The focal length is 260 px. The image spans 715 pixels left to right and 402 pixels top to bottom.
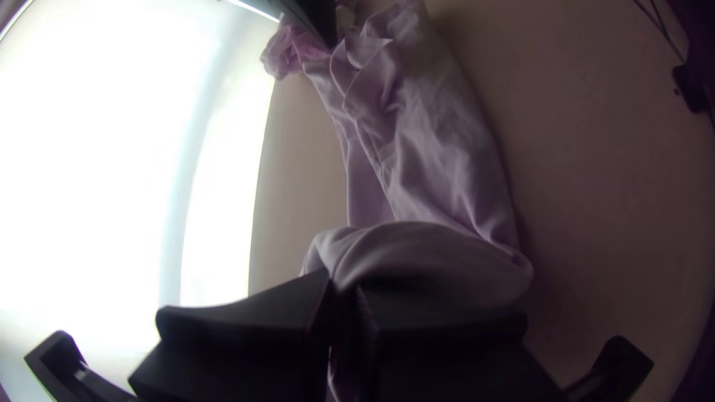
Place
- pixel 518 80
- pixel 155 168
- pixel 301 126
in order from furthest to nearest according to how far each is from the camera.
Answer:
pixel 155 168 → pixel 301 126 → pixel 518 80

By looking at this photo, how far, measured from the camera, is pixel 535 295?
0.143 m

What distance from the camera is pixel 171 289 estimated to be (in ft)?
1.803

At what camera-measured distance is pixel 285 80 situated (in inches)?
22.78

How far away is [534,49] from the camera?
16.1 centimetres

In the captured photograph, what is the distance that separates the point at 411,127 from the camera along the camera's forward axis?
236 millimetres

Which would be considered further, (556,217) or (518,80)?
(518,80)

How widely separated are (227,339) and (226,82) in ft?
3.045

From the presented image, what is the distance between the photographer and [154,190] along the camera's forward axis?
1.869 ft

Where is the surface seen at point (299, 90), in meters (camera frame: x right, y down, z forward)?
(-0.086, -0.246, 0.505)

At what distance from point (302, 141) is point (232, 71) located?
592 mm

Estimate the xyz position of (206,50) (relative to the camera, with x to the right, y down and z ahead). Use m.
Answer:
(-0.472, -0.554, 0.701)

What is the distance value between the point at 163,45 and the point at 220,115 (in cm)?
34.9

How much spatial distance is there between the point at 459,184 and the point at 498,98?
0.099 metres

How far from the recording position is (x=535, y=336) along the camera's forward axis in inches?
5.21

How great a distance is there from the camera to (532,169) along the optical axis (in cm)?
16.4

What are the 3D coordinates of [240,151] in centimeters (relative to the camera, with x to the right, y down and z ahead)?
(-31.5, -17.4, 76.9)

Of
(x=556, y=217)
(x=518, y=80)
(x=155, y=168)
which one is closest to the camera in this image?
(x=556, y=217)

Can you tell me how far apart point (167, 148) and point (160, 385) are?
0.773m

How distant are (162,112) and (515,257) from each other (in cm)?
85.8

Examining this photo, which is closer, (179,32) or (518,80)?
(518,80)

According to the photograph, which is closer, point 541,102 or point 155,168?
point 541,102

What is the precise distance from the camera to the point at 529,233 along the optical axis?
6.22 inches
